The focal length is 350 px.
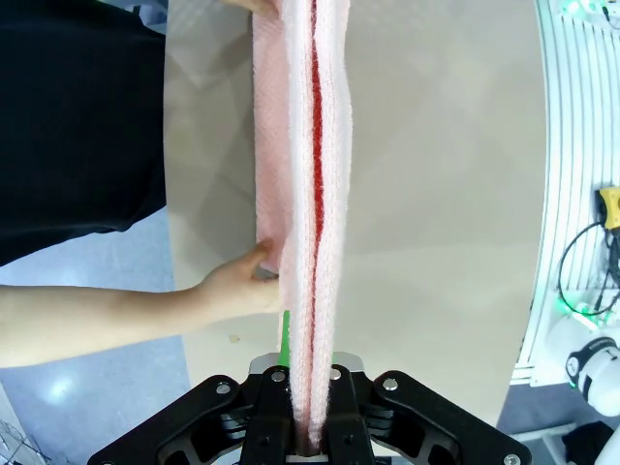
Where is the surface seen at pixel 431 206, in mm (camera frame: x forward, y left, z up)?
(486, -177, 46)

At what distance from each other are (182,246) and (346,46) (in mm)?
402

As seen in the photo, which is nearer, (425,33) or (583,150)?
(425,33)

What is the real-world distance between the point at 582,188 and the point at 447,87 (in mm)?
406

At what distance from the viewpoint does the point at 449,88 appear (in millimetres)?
444

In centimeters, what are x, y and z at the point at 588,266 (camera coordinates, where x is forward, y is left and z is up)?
(59.8, -61.4, -6.3)

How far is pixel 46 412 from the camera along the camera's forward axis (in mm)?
2027

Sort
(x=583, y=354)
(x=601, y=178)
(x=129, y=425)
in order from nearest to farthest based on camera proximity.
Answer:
1. (x=583, y=354)
2. (x=601, y=178)
3. (x=129, y=425)

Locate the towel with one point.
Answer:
(310,194)

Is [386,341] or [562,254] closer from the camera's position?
[386,341]

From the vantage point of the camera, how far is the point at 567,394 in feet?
4.889

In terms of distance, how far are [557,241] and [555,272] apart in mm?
67

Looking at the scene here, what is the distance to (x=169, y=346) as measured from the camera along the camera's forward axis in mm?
1659

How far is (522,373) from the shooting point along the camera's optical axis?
67.0cm

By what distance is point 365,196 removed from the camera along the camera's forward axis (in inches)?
19.54

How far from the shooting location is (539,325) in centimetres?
64.2

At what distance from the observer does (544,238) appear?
0.603 meters

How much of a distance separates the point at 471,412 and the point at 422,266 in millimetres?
317
